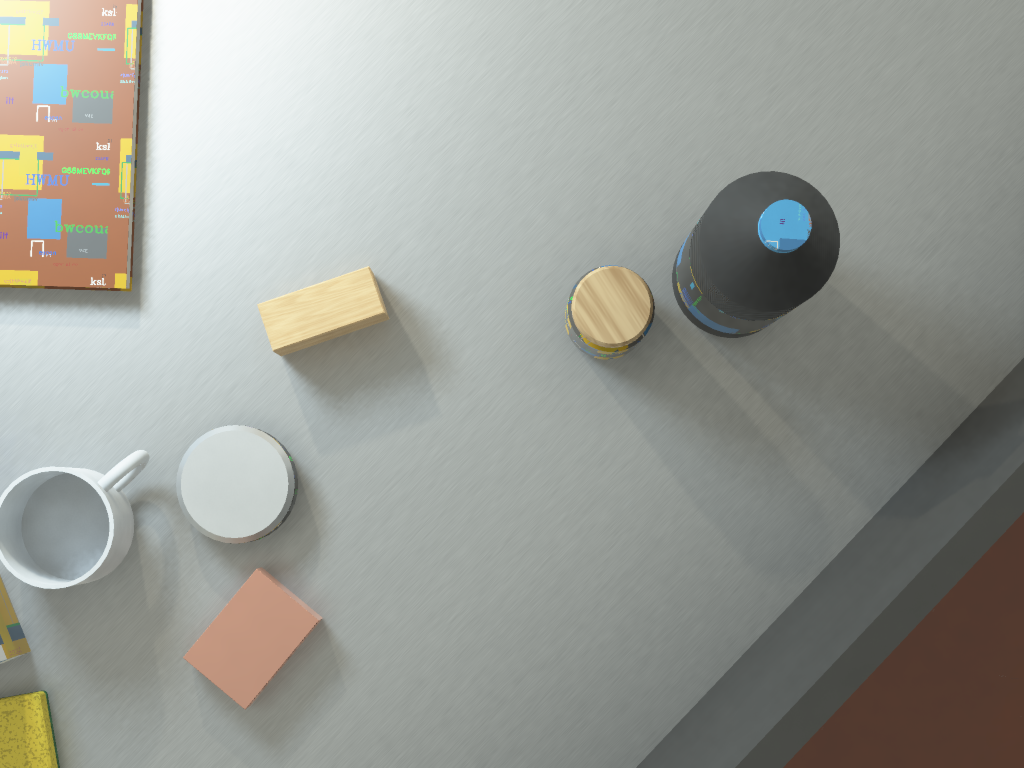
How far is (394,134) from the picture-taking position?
1576 millimetres

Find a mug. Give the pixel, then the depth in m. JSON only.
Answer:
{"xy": [68, 523], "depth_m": 1.557}

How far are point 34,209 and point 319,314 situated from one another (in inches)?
8.93

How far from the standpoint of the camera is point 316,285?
1.51 meters

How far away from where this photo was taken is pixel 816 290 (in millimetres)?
1334

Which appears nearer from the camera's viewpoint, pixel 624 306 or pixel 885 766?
pixel 624 306

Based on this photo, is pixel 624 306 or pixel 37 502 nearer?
pixel 624 306

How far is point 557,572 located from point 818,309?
27.2 cm

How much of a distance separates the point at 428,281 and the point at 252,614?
274mm

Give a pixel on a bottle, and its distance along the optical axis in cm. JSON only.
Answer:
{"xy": [756, 254], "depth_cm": 129.2}

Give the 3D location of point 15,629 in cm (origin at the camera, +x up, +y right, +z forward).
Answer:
(-17.7, -35.7, 153.7)

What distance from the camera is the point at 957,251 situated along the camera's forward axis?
1.57 meters

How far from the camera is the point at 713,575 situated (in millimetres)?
1559

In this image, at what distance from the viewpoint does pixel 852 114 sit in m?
1.58

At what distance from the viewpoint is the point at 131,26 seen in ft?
5.11

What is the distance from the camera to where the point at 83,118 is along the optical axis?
61.12 inches

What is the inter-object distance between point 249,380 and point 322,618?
182mm

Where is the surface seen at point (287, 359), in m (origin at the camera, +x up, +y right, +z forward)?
(0.018, -0.165, 1.567)

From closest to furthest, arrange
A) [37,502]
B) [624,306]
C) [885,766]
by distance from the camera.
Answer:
[624,306], [37,502], [885,766]
